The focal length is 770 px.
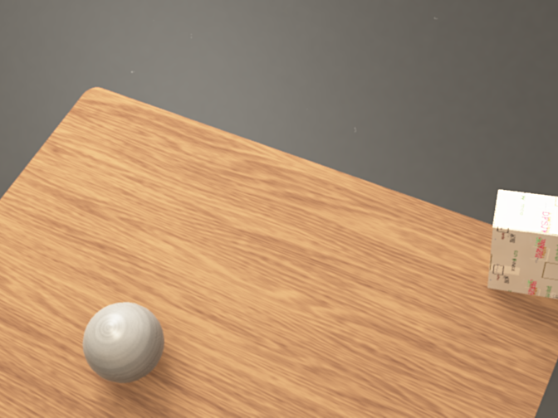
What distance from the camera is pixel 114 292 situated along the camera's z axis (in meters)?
0.604

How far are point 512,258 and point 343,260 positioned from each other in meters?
0.132

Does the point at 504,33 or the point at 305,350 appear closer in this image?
the point at 305,350

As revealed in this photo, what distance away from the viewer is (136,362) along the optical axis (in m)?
0.525

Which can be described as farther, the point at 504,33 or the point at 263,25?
the point at 263,25

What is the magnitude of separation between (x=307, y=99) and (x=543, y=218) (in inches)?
10.35

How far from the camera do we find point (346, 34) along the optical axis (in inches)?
27.50

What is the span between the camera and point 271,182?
2.066 ft

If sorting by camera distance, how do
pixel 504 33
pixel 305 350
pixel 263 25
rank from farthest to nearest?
1. pixel 263 25
2. pixel 504 33
3. pixel 305 350

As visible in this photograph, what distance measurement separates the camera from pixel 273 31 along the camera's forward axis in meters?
0.718

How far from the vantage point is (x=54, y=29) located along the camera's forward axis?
0.777m

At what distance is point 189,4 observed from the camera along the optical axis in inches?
29.86

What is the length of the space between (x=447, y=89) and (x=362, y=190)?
121 mm

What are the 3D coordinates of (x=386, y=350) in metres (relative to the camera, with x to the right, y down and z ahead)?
(0.075, 0.099, 0.537)

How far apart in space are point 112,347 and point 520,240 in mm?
276

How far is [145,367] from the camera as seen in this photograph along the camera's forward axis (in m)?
0.532

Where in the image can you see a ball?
[123,342]

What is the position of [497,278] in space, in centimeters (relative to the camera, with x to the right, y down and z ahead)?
(15.1, 4.8, 52.8)

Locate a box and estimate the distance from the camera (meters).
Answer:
(556, 246), 0.471 meters
